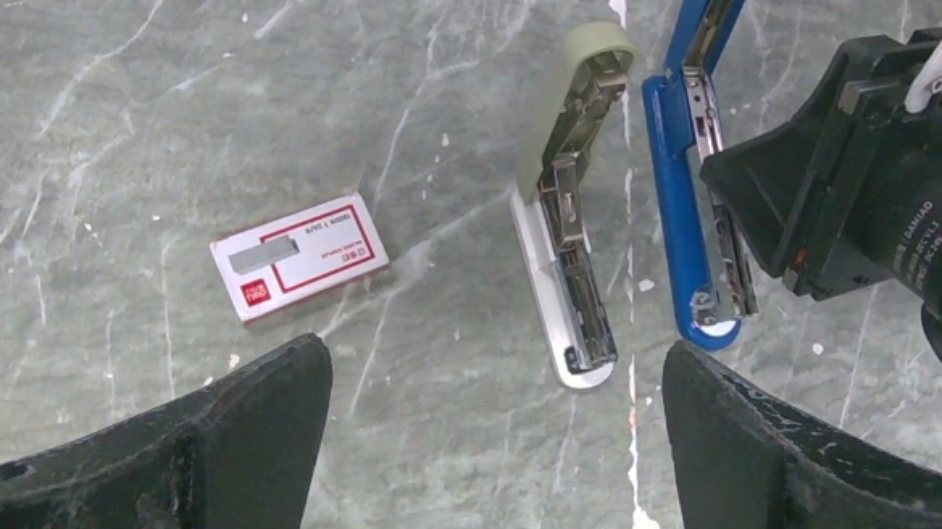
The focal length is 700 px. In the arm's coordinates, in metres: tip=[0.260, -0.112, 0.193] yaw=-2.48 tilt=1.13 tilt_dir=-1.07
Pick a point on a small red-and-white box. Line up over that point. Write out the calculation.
Small red-and-white box: at (312, 249)
Spot straight below the gripper: (384, 391)
Offset right in the picture ≈ -0.037 m
Offset up in the picture ≈ 0.060 m
Picture right, in the arm's axes = (cos(yaw), sin(yaw)) = (cos(-2.48), sin(-2.48)) = (-0.789, -0.614)
Picture up, in the arm's axes = (-sin(yaw), cos(yaw)) = (0.614, -0.789)
Move = offset right × picture right + offset up × picture up = -0.037 × (-0.789, -0.614) + 0.060 × (0.614, -0.789) = (0.066, -0.025) m
New position = tip + move = (0.260, -0.112) + (0.066, -0.025) = (0.326, -0.137) m
Distance to move = √(0.066² + (-0.025)²) = 0.071 m
Lined up to begin with (within 0.02 m)? 0.071 ≥ 0.02, so no
